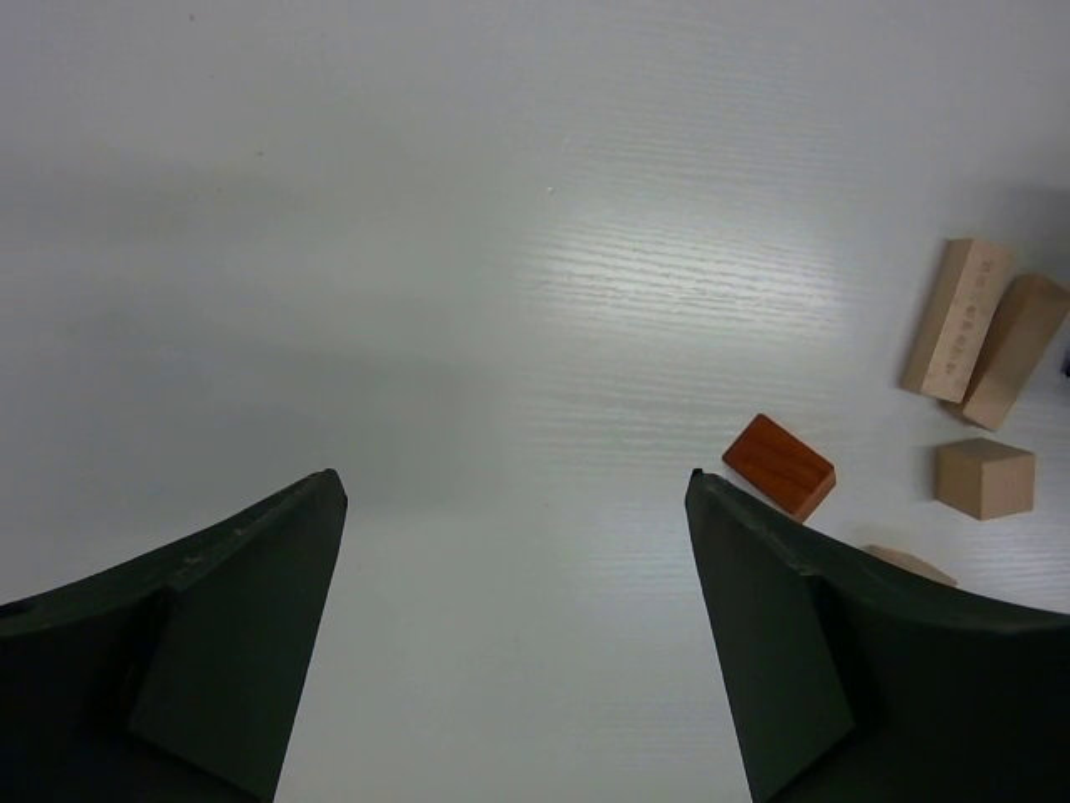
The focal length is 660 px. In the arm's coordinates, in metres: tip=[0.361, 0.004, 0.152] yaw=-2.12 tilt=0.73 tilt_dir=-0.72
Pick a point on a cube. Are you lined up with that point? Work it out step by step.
Cube: at (987, 477)
Where the gripper would land if lowered vertically: (475, 396)
Offset right in the image ≈ 0.239 m
Offset up in the image ≈ -0.042 m
Image right, in the arm's axes = (cos(yaw), sin(yaw)) = (cos(-2.12), sin(-2.12)) = (-0.522, -0.853)
Image up, in the arm's axes = (-sin(yaw), cos(yaw)) = (0.853, -0.522)
Move = offset right × image right + offset up × image up = 0.239 × (-0.522, -0.853) + (-0.042) × (0.853, -0.522) = (-0.161, -0.182) m
Target = tip + move = (0.361, 0.004) + (-0.161, -0.182) = (0.200, -0.178) m
Distance to move = √((-0.161)² + (-0.182)²) = 0.243 m
Lined up (within 0.02 m)? 0.243 ≥ 0.02, so no
